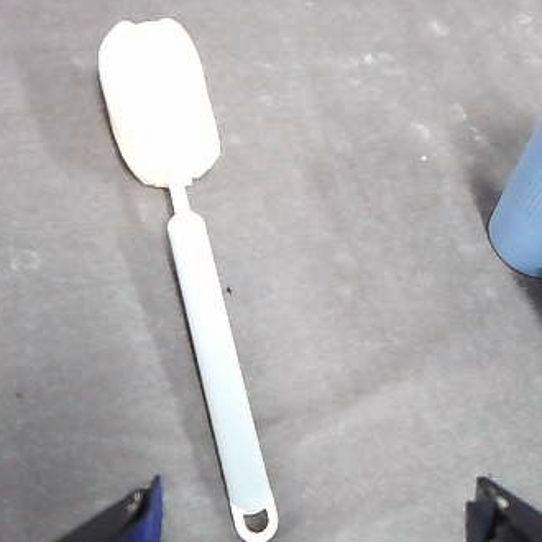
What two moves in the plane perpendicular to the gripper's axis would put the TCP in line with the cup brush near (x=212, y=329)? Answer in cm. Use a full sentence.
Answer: The sideways and vertical offset from the gripper's axis to the cup brush near (x=212, y=329) is 5.0 centimeters left and 4.0 centimeters down.
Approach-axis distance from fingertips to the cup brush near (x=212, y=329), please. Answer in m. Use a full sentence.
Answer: The remaining forward travel before the fingers are even with the cup brush near (x=212, y=329) is 0.218 meters.
